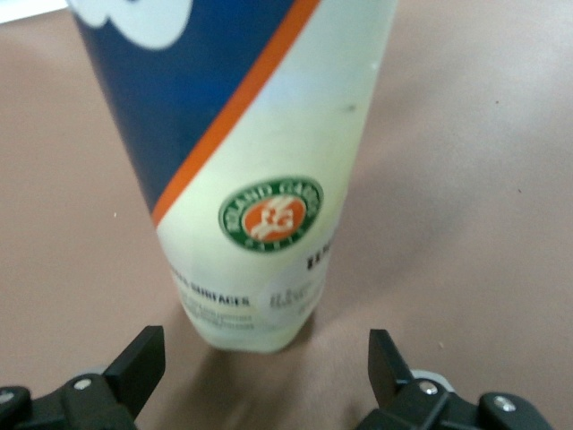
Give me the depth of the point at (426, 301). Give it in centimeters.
Close to 20.8 cm.
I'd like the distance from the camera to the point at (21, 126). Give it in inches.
The point at (21, 126) sits about 11.3 in away.
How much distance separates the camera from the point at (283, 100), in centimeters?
6.5 cm or so.
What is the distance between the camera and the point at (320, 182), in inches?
Its depth is about 3.4 in.
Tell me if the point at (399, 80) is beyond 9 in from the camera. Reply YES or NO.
YES.
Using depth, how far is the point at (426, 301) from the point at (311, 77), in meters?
Just about 0.181 m.
